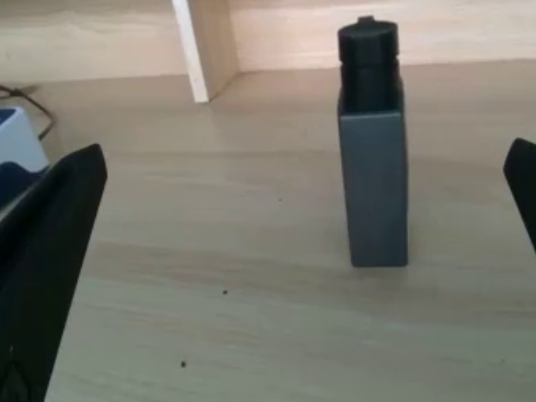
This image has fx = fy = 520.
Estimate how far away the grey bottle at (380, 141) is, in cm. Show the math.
True size ≈ 3.2 cm
Edge pixels: (340, 142), (405, 141)
Apparent size = sqrt((405 - 340)^2 + (142 - 141)^2) = 65 px
Distance = focal length * true size / apparent size = 520 * 3.2 / 65 = 25.6 cm
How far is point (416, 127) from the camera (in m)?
0.450
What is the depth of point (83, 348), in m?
0.293
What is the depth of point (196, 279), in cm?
32.9
